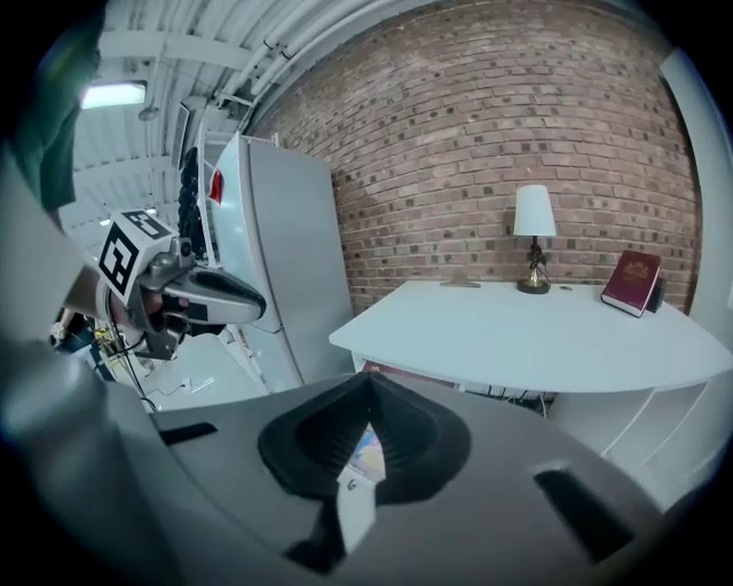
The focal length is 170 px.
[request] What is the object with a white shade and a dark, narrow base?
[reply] A table lamp
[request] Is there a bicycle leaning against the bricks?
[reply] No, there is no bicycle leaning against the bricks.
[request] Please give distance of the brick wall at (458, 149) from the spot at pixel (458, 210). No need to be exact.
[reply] 11 inches
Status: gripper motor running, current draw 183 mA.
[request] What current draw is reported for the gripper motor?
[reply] The reported current draw is 183 mA.
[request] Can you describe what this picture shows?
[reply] A fisheye view over a dark gripper shows a white table holding a lamp and a dark red book in front of a brick wall, with a tall grey fridge-like cabinet and another gripper bearing a black-and-white marker on the left.
